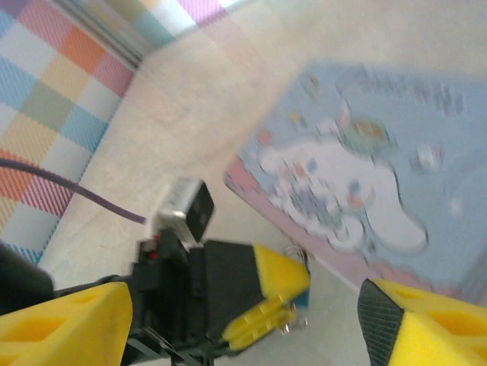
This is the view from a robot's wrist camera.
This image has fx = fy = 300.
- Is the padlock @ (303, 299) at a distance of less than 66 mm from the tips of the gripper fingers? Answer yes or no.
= no
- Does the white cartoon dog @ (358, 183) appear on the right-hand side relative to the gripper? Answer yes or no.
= yes
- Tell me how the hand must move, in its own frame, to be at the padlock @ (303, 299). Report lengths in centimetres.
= right by 3.9, down by 8.0 and forward by 7.3
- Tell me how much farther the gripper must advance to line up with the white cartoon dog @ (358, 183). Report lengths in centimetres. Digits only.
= 8.9
